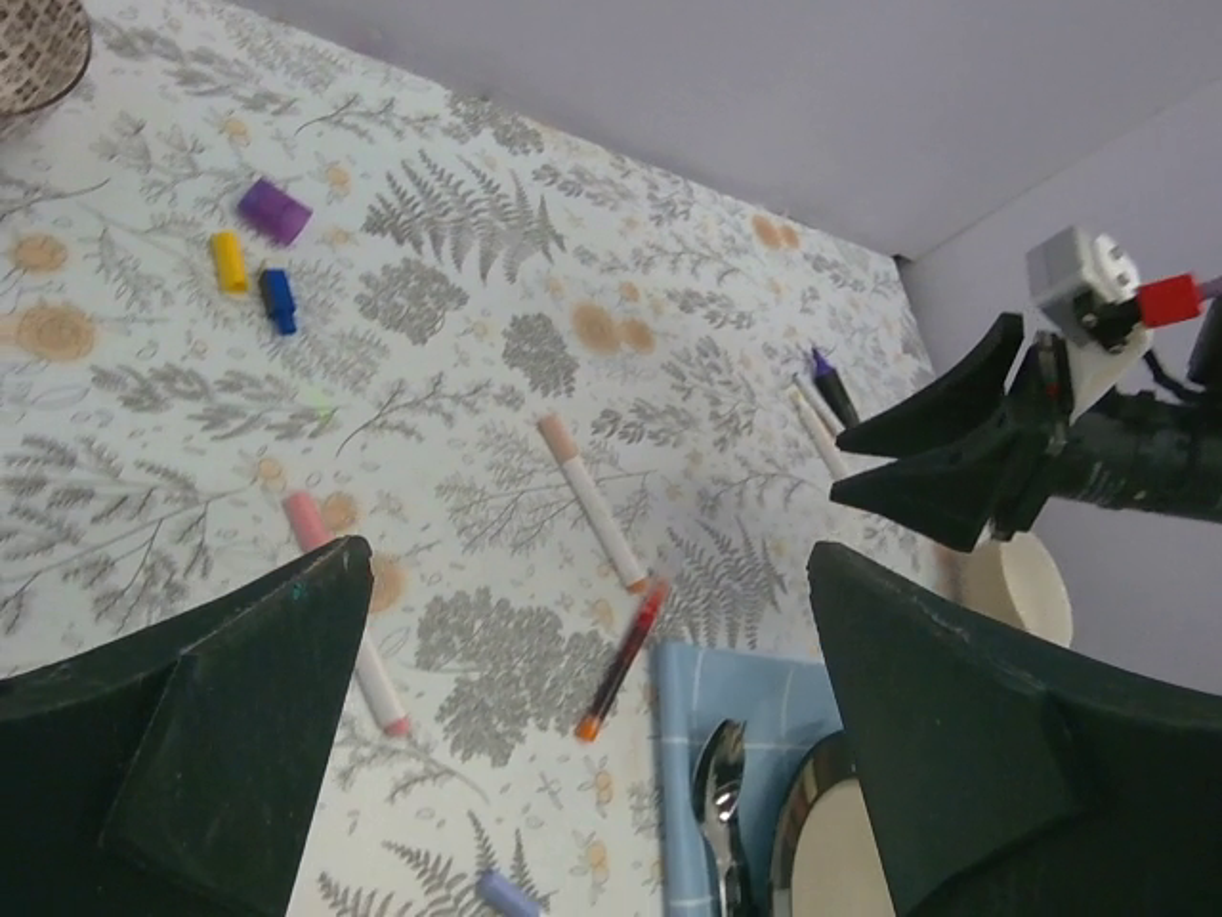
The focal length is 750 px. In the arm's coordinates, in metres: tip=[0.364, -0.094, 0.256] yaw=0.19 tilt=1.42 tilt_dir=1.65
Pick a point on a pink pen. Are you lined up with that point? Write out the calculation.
Pink pen: at (308, 524)
Going straight down, the gripper lands at: (257, 723)
Gap right in the picture ≈ 0.001 m
Gap up in the picture ≈ 0.089 m
Picture right, in the arm's axes = (cos(yaw), sin(yaw)) = (cos(0.19), sin(0.19)) = (0.982, 0.189)
Picture up, in the arm's axes = (-sin(yaw), cos(yaw)) = (-0.189, 0.982)
Move = gap right × picture right + gap up × picture up = 0.001 × (0.982, 0.189) + 0.089 × (-0.189, 0.982) = (-0.016, 0.088) m
New position = tip + move = (0.364, -0.094) + (-0.016, 0.088) = (0.348, -0.006) m
Length of the move = √((-0.016)² + 0.088²) = 0.089 m
Lined up (within 0.02 m)? 0.089 ≥ 0.02, so no
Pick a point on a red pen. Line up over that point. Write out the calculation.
Red pen: at (587, 730)
Going straight down, the gripper lands at: (257, 723)
Gap right in the picture ≈ 0.168 m
Gap up in the picture ≈ 0.016 m
Picture right, in the arm's axes = (cos(yaw), sin(yaw)) = (cos(0.19), sin(0.19)) = (0.982, 0.189)
Picture up, in the arm's axes = (-sin(yaw), cos(yaw)) = (-0.189, 0.982)
Move = gap right × picture right + gap up × picture up = 0.168 × (0.982, 0.189) + 0.016 × (-0.189, 0.982) = (0.162, 0.047) m
New position = tip + move = (0.364, -0.094) + (0.162, 0.047) = (0.526, -0.047) m
Length of the move = √(0.162² + 0.047²) = 0.169 m
Lined up before moving (within 0.02 m)? 0.169 ≥ 0.02, so no
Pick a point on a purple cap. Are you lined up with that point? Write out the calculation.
Purple cap: at (264, 205)
Going straight down, the gripper lands at: (257, 723)
Gap right in the picture ≈ -0.059 m
Gap up in the picture ≈ 0.253 m
Picture right, in the arm's axes = (cos(yaw), sin(yaw)) = (cos(0.19), sin(0.19)) = (0.982, 0.189)
Picture up, in the arm's axes = (-sin(yaw), cos(yaw)) = (-0.189, 0.982)
Move = gap right × picture right + gap up × picture up = -0.059 × (0.982, 0.189) + 0.253 × (-0.189, 0.982) = (-0.106, 0.237) m
New position = tip + move = (0.364, -0.094) + (-0.106, 0.237) = (0.258, 0.143) m
Length of the move = √((-0.106)² + 0.237²) = 0.260 m
Lined up (within 0.02 m)? 0.260 ≥ 0.02, so no
